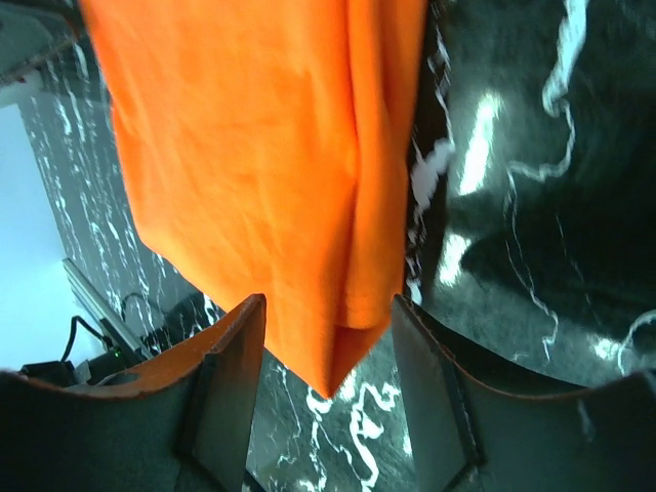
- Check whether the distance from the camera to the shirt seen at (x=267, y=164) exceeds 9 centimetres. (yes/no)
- yes
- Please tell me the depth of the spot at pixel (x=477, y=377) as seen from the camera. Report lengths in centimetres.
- about 7.4 centimetres
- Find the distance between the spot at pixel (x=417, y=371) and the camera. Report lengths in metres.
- about 0.107 metres
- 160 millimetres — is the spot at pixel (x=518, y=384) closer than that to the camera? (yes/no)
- yes
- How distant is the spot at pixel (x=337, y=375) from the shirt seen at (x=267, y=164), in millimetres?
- about 100 millimetres
